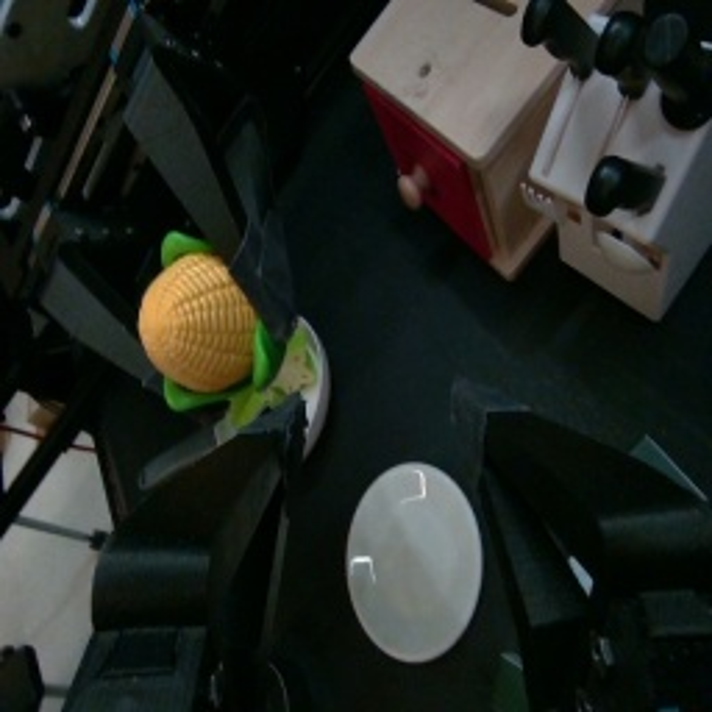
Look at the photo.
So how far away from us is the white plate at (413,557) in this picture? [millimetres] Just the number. 303
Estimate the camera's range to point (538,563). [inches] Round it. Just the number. 4
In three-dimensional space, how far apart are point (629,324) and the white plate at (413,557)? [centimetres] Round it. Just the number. 19
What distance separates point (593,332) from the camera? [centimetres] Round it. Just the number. 30
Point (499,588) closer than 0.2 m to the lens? no
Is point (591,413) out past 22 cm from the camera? yes
